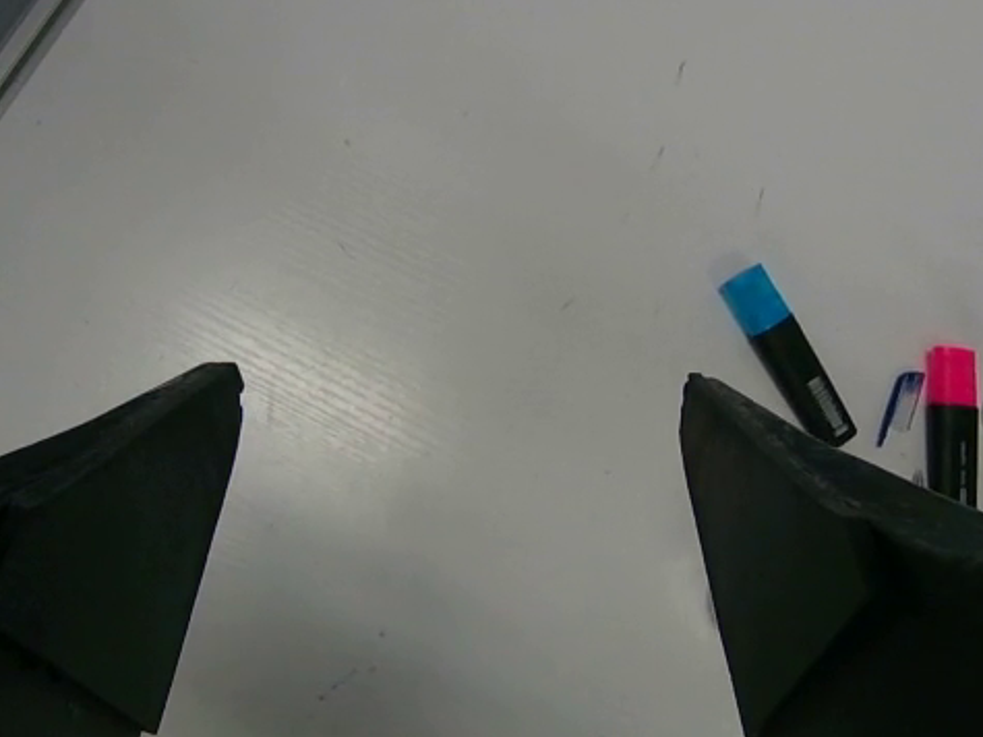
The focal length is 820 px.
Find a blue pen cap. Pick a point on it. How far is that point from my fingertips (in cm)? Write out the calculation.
Where the fingertips would meet: at (455, 388), depth ≈ 14.9 cm
Blue pen cap: at (752, 299), depth ≈ 42.9 cm
Forward = object depth - fingertip depth = 42.9 - 14.9 = 28.0 cm
Right of the fingertips ≈ 14.5 cm
Down from the fingertips ≈ -1.6 cm
Distance = √(forward² + right² + down²) = √(28.0² + 14.5² + (-1.6)²) = 31.6 cm
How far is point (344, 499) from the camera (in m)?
0.38
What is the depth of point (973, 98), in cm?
50.8
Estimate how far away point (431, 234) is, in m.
0.42
